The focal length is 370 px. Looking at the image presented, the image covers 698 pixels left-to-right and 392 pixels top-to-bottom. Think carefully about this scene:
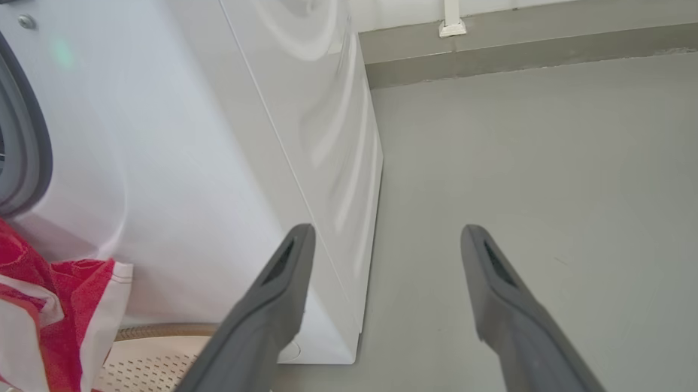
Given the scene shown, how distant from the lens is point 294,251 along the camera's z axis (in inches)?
3.60

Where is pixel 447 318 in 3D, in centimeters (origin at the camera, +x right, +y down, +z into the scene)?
(13.0, 16.0, 48.7)

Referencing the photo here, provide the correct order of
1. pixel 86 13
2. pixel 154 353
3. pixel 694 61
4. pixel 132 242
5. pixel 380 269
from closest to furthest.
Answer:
pixel 86 13
pixel 132 242
pixel 154 353
pixel 380 269
pixel 694 61

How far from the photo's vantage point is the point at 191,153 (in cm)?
24.0

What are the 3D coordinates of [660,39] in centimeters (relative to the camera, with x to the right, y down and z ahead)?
(73.6, -37.0, 78.5)

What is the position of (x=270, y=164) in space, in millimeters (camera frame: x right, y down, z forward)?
(-57, -24, 273)

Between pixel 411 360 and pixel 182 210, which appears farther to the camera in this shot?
pixel 411 360

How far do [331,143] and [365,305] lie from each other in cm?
24.0

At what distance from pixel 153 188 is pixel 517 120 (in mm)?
707

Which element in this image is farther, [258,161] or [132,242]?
[132,242]

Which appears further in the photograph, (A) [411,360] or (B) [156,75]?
(A) [411,360]

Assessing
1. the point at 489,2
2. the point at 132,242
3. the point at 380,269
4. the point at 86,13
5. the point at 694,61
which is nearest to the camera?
the point at 86,13

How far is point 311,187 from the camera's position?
0.347 m

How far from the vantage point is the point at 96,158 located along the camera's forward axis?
0.280 metres

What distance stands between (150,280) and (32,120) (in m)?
0.167

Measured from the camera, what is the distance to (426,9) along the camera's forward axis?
98.8 cm

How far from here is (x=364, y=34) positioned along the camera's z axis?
1.058 meters

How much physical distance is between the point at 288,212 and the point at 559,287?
38.7 centimetres

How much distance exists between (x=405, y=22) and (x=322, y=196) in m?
0.844

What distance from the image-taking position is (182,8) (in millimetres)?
188

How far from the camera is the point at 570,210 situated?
0.556 m

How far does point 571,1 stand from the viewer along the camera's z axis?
968 millimetres

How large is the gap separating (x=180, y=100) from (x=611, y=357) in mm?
494
